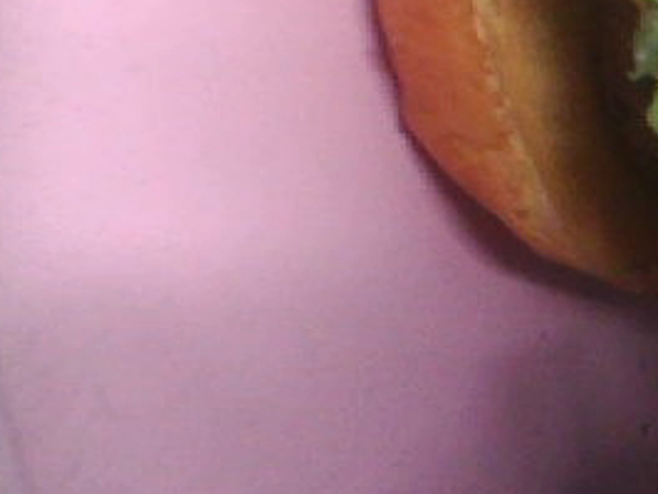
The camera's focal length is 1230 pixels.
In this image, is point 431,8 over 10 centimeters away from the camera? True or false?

True

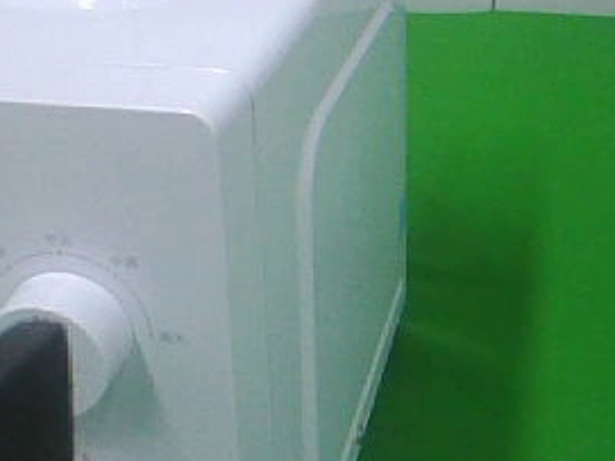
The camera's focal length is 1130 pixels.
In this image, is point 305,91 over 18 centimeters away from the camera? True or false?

True

